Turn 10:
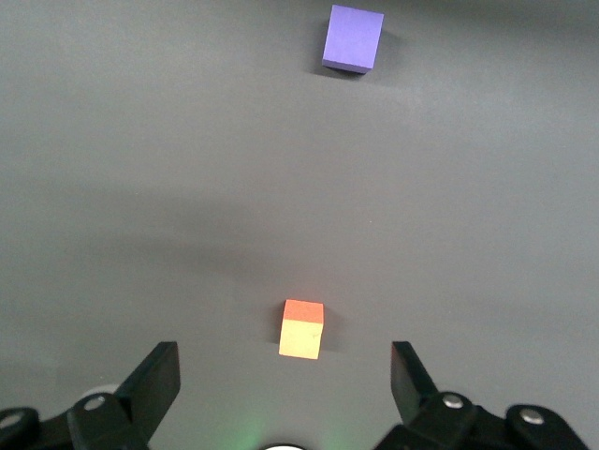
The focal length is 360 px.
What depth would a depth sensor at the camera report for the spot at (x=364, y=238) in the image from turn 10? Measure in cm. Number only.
55.2
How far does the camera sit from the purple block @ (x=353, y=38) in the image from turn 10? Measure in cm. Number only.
42.4
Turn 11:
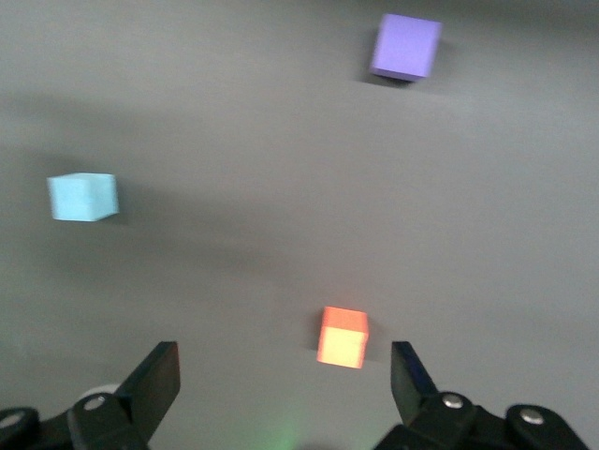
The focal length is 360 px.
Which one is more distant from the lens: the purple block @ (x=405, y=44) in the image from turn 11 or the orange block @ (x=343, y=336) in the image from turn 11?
orange block
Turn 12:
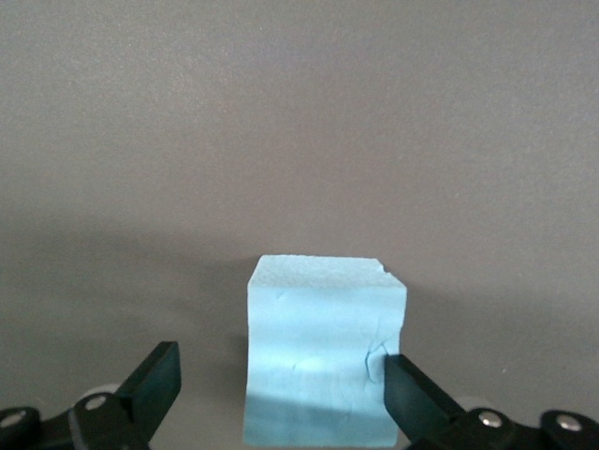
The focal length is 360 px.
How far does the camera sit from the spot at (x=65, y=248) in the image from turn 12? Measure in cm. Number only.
19.0
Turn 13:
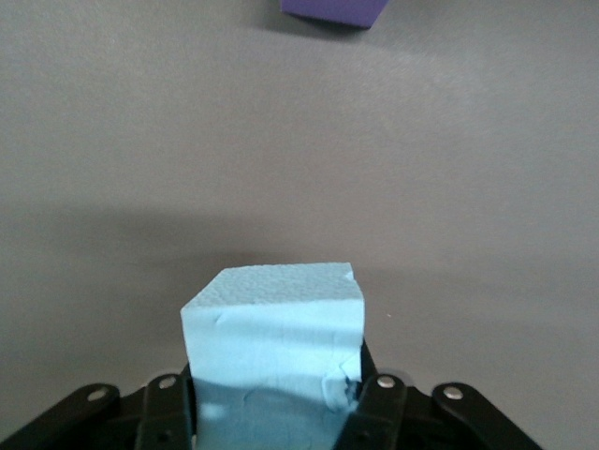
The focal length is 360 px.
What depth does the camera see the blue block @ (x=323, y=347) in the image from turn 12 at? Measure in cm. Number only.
13.6
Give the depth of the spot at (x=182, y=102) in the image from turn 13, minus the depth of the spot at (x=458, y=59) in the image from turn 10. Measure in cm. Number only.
-22.9
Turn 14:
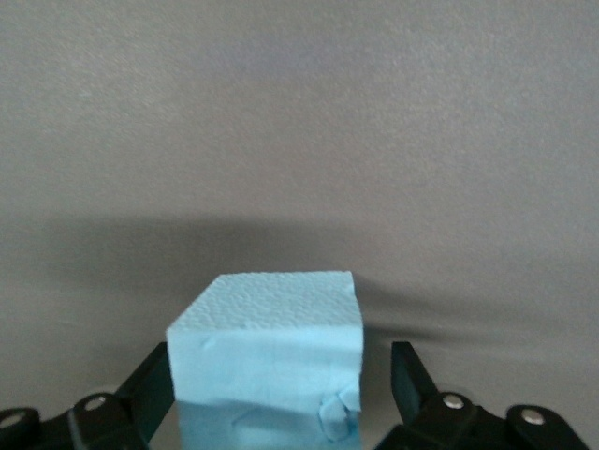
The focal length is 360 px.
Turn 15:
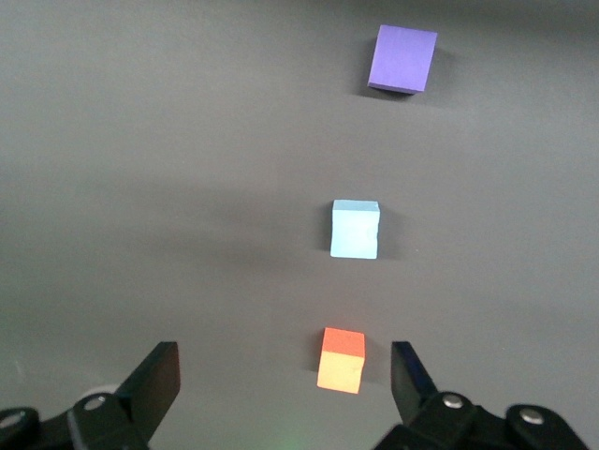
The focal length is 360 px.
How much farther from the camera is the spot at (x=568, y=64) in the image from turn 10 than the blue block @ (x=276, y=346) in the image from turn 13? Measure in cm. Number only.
36.1
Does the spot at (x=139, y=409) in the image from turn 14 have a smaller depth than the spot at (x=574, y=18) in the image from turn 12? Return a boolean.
True
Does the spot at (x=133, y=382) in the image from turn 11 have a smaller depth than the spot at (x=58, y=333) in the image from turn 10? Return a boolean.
True
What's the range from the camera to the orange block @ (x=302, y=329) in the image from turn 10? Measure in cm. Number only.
53.5
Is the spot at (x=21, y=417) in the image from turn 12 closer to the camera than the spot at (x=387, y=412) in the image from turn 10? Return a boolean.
True
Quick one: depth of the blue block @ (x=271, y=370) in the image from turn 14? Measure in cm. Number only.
10.3
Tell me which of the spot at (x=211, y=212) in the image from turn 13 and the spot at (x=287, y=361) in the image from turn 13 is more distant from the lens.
spot at (x=211, y=212) in the image from turn 13
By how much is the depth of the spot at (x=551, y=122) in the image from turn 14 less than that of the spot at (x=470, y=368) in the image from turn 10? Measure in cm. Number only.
46.2
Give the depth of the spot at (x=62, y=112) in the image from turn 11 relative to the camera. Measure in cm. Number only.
54.6
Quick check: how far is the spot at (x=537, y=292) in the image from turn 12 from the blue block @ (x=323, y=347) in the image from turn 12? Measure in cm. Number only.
12.4
